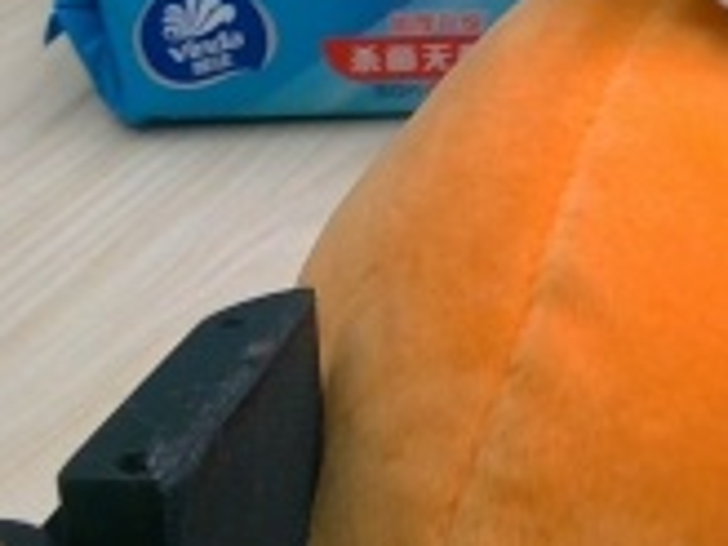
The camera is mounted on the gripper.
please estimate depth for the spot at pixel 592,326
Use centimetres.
7.6 cm
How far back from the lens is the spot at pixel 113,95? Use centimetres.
28.8 cm
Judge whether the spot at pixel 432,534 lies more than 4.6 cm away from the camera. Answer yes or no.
yes
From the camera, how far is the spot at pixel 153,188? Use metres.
0.275 m
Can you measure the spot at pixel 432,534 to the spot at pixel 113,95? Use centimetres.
23.3 cm
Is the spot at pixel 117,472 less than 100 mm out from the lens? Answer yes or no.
yes
